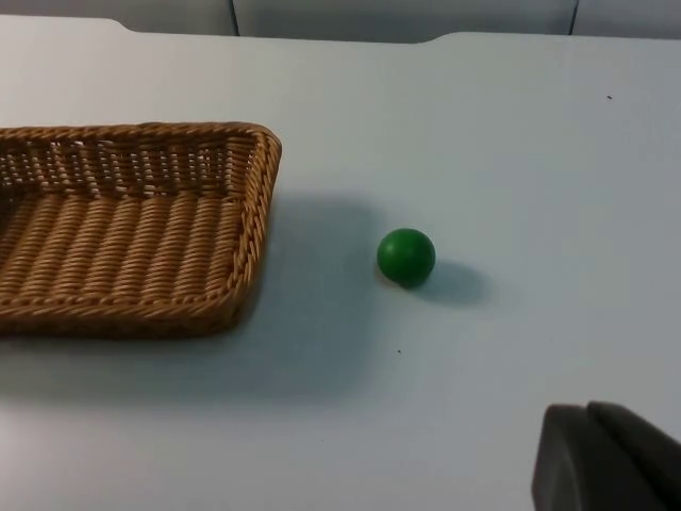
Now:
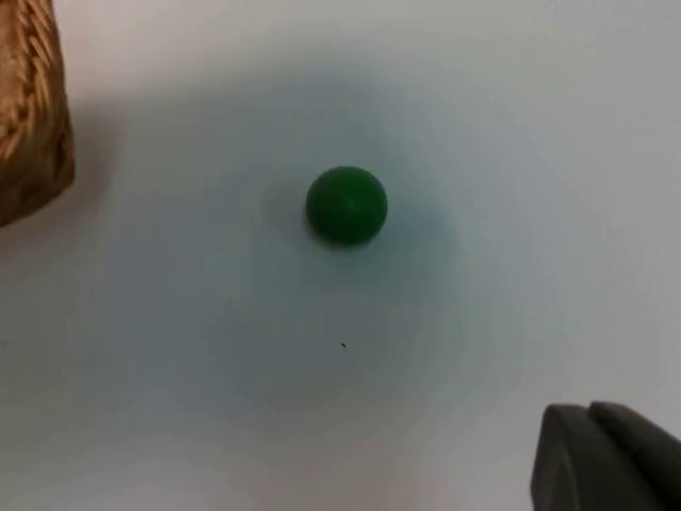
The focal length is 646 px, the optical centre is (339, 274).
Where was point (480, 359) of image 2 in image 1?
[502, 369]
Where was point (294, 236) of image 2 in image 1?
[362, 284]
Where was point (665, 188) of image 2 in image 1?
[644, 268]
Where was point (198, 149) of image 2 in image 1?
[296, 229]
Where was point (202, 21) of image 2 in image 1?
[305, 156]
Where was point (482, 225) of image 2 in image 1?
[504, 283]
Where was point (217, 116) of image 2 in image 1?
[311, 210]
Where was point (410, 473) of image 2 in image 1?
[446, 442]
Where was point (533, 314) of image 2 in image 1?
[544, 342]
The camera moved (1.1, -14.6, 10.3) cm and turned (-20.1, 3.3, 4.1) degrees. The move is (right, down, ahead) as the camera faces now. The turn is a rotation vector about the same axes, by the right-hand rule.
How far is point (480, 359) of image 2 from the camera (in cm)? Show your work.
In image 1: (502, 369)
Lens distortion: small
With the camera's turn undone = (502, 369) rotated by (20.1, -3.3, -4.1) degrees = (463, 129)
Shift in y = 129 - 359 = -230 px
Pixels from centre = 129 - 274 = -145 px
Depth = (focal length · move down - pixels from centre · move ahead) / shift = (646 · (-14.6) - (-145) · 10.3) / (-230) = (-9431.6 - (-1493.5)) / (-230) = -7938.1 / (-230) = 34.5 cm
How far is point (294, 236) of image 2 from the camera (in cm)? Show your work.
In image 1: (362, 284)
Lens distortion: small
With the camera's turn undone = (362, 284) rotated by (20.1, -3.3, -4.1) degrees = (317, 49)
Shift in y = 49 - 236 = -187 px
Pixels from centre = 49 - 274 = -225 px
Depth = (focal length · move down - pixels from centre · move ahead) / shift = (646 · (-14.6) - (-225) · 10.3) / (-187) = (-9431.6 - (-2317.5)) / (-187) = -7114.1 / (-187) = 38.0 cm
